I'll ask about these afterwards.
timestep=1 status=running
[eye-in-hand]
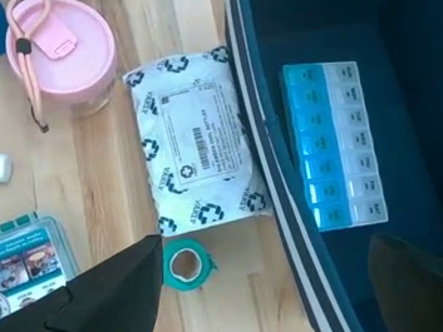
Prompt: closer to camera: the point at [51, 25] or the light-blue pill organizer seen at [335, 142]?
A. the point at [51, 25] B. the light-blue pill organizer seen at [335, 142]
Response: A

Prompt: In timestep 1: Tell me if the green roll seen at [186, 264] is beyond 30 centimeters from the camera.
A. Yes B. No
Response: A

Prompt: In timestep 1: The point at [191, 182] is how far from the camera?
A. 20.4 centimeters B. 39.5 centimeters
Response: B

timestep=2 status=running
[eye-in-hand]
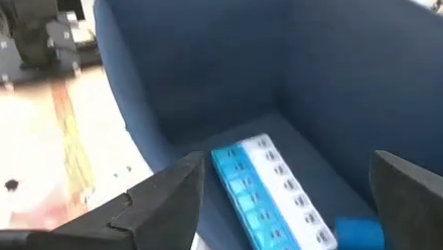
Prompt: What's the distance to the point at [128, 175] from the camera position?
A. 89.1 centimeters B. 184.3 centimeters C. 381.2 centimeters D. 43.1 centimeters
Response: D

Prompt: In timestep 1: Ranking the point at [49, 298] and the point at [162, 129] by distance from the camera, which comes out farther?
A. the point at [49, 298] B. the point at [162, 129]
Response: B

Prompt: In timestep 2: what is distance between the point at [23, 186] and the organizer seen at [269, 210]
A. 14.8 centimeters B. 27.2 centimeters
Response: B

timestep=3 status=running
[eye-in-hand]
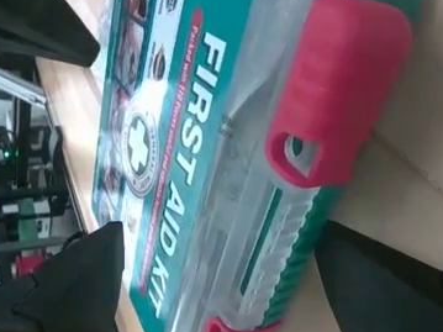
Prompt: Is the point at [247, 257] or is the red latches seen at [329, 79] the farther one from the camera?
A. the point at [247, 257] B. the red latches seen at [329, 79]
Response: A

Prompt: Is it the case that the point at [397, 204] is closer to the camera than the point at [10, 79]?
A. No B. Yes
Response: B

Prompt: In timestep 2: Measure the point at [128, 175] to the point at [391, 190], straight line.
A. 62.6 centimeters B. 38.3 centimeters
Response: B

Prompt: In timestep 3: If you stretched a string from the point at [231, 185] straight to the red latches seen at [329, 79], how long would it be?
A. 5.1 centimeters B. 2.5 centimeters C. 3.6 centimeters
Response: C

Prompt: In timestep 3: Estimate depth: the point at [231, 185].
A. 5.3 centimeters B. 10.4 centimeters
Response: B

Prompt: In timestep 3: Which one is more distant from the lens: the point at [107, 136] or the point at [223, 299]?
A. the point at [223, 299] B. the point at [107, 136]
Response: B

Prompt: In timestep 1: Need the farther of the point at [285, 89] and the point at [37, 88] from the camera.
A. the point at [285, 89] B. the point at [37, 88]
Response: A

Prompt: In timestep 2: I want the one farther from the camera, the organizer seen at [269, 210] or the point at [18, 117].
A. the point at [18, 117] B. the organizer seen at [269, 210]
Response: A

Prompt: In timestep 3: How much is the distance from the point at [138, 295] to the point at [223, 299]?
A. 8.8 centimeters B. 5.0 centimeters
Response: B

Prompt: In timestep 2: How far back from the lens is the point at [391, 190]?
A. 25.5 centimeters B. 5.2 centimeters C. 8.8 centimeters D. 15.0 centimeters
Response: C

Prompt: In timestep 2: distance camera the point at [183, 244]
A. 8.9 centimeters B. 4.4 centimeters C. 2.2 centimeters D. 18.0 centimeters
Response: A

